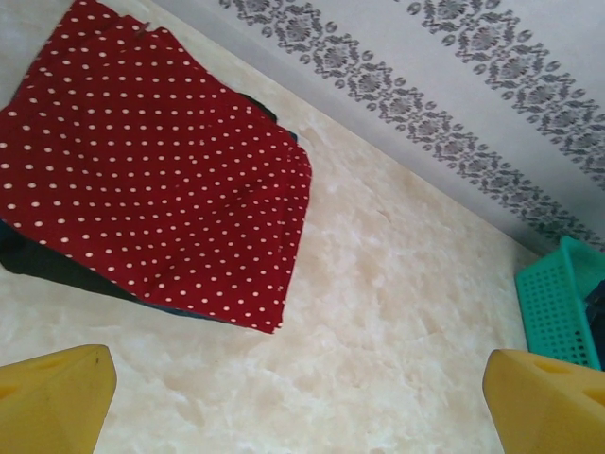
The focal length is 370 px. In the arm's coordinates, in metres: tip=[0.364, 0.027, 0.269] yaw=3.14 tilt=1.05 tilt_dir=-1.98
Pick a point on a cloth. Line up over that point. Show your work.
Cloth: pixel (142, 169)
Spot straight below the gripper: (112, 398)
Gap right in the picture ≈ -0.025 m (as if seen from straight overhead; perspective puts the point's pixel right of the landing spot)
Gap up in the picture ≈ 0.157 m
Picture right, in the arm's axes = (cos(yaw), sin(yaw)) = (cos(3.14), sin(3.14)) = (-1.000, 0.002)
Picture up, in the arm's axes = (-sin(yaw), cos(yaw)) = (-0.002, -1.000)
Move = gap right * picture right + gap up * picture up = -0.025 * (-1.000, 0.002) + 0.157 * (-0.002, -1.000) = (0.025, -0.157) m
New position = tip + move = (0.364, 0.027) + (0.025, -0.157) = (0.389, -0.130) m
Length of the move = sqrt(0.025^2 + (-0.157)^2) = 0.159 m
Lined up to begin with (within 0.02 m)? 0.159 >= 0.02, so no
